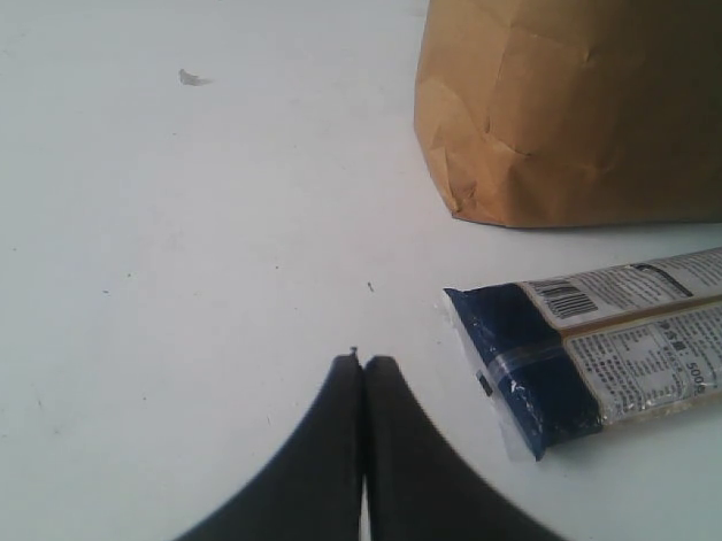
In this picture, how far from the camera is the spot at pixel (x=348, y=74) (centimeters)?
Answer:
51.9 centimeters.
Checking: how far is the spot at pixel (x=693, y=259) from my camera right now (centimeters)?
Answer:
32.2 centimeters.
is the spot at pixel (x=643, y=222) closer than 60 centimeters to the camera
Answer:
Yes.
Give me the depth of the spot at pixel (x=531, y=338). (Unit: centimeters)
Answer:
26.8 centimeters.
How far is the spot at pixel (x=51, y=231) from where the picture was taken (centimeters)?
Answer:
33.7 centimeters.
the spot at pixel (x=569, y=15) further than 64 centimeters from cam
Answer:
No.
